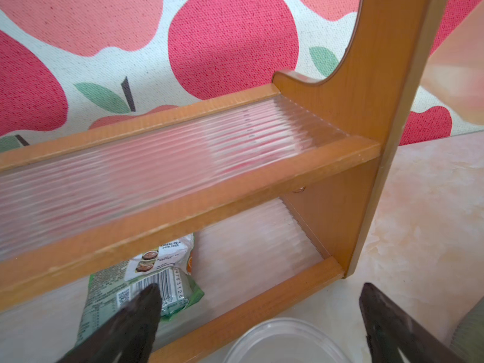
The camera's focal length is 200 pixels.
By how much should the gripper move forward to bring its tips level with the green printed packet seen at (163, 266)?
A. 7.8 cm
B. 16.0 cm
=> A.
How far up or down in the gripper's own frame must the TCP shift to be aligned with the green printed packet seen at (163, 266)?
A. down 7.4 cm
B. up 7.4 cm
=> A.
